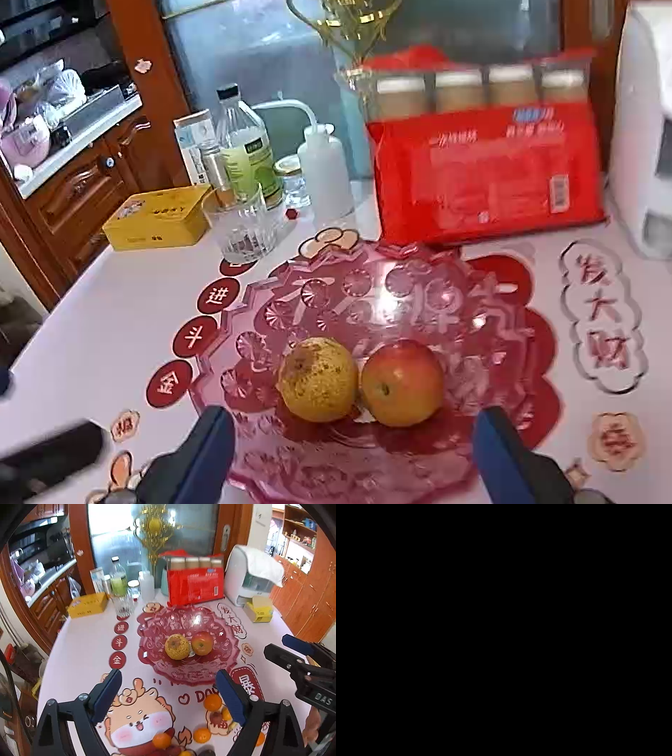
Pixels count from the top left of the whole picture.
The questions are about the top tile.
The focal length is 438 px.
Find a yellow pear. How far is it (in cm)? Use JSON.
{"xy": [317, 379], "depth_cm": 33.8}
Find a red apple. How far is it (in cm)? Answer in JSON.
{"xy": [402, 383], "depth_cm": 32.5}
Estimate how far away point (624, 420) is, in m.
0.317
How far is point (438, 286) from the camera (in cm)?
40.6
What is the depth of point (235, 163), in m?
0.592
